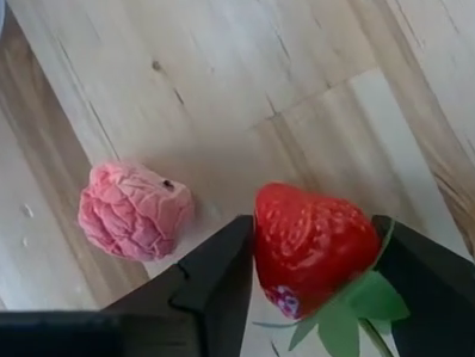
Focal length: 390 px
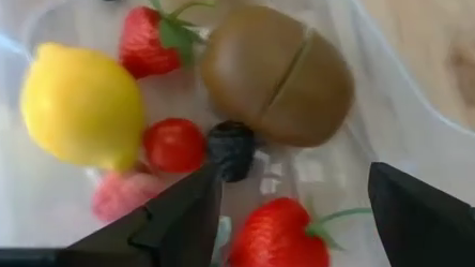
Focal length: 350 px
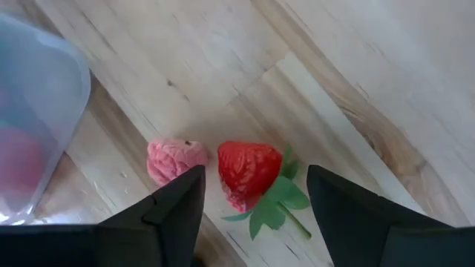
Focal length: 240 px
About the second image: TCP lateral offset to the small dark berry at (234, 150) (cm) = left by 2.6
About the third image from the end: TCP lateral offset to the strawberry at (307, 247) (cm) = left by 0.5
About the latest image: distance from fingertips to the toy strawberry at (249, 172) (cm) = 1.7
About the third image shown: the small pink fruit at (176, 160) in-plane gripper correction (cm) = left by 3.8; up by 0.9
